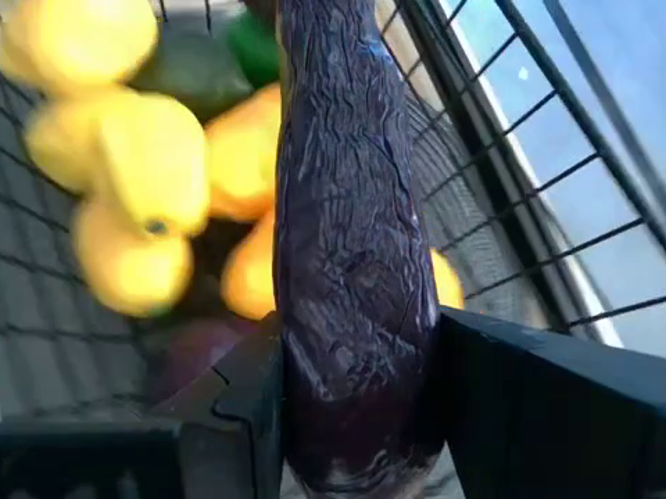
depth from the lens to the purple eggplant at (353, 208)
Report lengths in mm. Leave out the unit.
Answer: 92
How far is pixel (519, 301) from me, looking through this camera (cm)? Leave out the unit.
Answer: 28.3
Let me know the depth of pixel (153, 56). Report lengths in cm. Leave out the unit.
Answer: 22.1
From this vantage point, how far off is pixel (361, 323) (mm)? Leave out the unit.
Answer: 85
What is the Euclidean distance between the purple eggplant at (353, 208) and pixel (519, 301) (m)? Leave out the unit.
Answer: 0.225
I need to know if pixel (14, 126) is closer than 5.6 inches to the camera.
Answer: No
